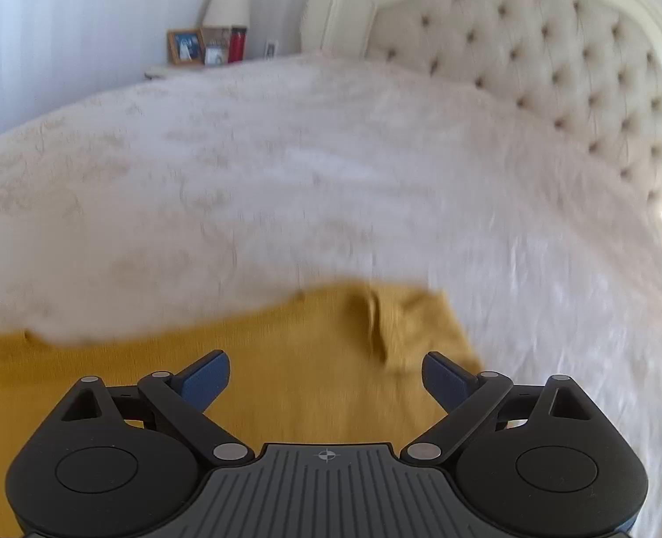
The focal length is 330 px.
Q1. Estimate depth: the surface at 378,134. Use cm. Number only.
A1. 52

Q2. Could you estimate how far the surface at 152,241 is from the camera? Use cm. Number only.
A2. 23

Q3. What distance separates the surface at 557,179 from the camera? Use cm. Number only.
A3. 59

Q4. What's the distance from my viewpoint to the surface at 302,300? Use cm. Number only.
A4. 21

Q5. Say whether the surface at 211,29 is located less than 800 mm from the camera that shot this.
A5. no

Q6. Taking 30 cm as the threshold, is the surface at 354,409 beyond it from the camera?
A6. no

